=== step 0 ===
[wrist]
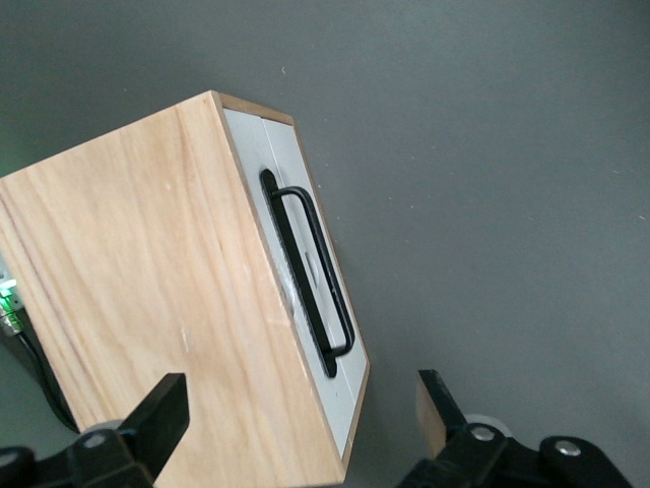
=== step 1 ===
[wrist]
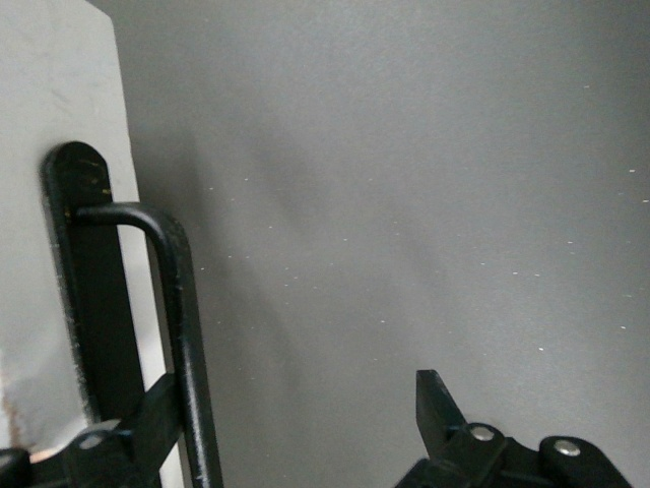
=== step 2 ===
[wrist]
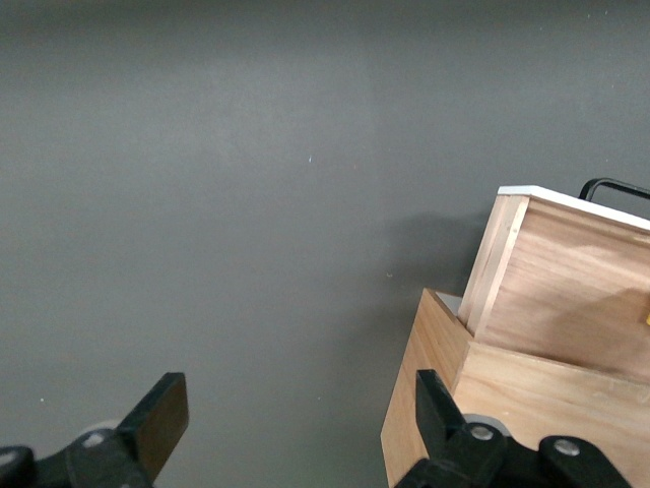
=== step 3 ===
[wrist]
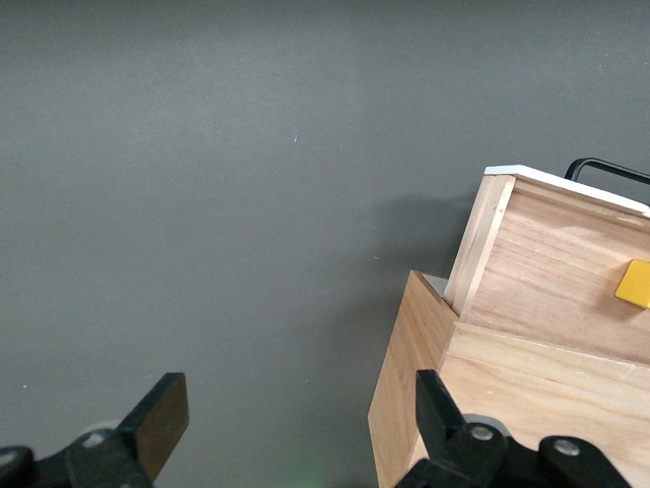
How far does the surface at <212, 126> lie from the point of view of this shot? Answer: 54.4 cm.
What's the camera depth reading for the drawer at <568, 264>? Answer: 46.2 cm.
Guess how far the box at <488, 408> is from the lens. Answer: 40.2 cm.
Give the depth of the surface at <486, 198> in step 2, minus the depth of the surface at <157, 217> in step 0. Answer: 24.4 cm.
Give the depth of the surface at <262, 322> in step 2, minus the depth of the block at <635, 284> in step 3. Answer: 15.8 cm.
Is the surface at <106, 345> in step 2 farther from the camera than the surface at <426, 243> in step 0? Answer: Yep.
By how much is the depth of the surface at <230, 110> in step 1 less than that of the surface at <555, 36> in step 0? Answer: 14.3 cm.
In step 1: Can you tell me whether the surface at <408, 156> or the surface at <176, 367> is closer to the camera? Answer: The surface at <176, 367>.
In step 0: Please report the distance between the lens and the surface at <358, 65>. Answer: 46.4 cm.
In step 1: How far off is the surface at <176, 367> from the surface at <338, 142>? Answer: 18.8 cm.
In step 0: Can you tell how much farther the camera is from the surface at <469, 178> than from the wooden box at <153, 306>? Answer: 12.3 cm.
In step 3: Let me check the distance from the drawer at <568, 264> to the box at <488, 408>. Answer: 19.7 cm.
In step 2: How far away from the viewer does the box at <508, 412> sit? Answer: 39.3 cm.
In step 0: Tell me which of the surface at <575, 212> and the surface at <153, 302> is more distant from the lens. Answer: The surface at <575, 212>.
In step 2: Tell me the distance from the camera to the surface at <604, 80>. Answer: 53.3 cm.
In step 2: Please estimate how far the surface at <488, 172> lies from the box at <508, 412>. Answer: 32.3 cm.
